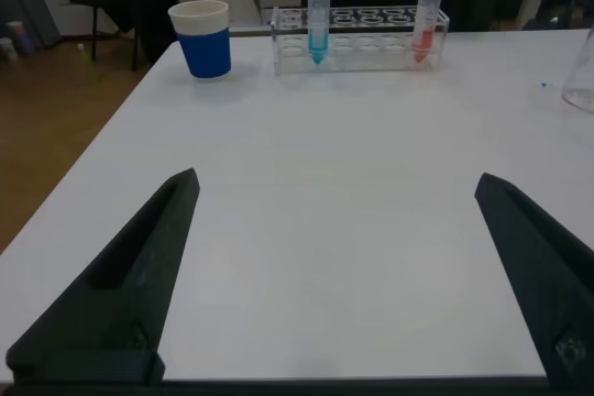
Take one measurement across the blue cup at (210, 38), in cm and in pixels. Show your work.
Real size ≈ 6.3 cm
Endpoints: (179, 40), (229, 38)
Size in the image = sqrt((229 - 179)^2 + (40 - 38)^2) = 50 px
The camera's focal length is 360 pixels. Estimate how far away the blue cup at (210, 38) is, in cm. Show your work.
Distance from the camera = focal length * real size / size in the image = 360 * 6.3 / 50 = 45.4 cm
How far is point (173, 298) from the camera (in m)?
0.252
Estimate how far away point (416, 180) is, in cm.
33.8
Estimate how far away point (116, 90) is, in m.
2.082
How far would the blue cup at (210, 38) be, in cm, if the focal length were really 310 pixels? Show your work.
Distance from the camera = focal length * real size / size in the image = 310 * 6.3 / 50 = 39.1 cm
